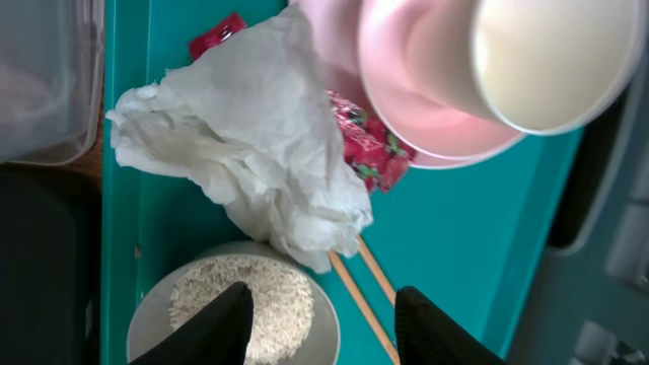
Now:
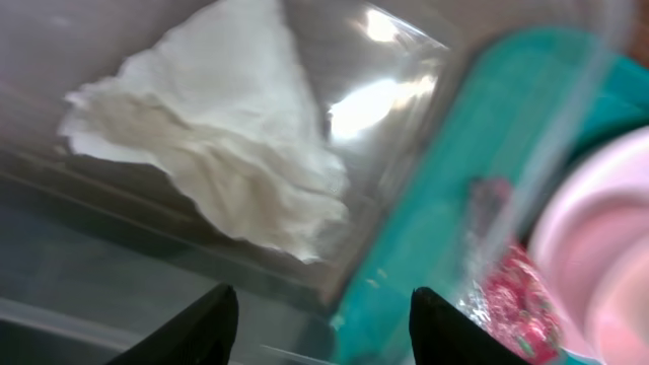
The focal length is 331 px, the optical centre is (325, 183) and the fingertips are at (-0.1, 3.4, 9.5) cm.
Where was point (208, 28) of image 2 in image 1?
out of view
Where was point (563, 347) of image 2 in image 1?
[409, 163]
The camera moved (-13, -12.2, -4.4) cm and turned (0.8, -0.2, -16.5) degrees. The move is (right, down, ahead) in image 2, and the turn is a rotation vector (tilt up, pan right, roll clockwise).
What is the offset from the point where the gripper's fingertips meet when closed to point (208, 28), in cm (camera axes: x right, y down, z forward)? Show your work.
Same point in image 1: out of view, so can't triangulate
Estimated depth: about 14.7 cm
Right of the camera: about -5.3 cm
Down from the camera: about -7.0 cm
Offset = (right, down, depth) - fingertips = (-5.3, -7.0, 14.7) - (-0.1, 3.4, 9.5) = (-5.2, -10.4, 5.2) cm
If I closed now, would that point be between the fingertips? no
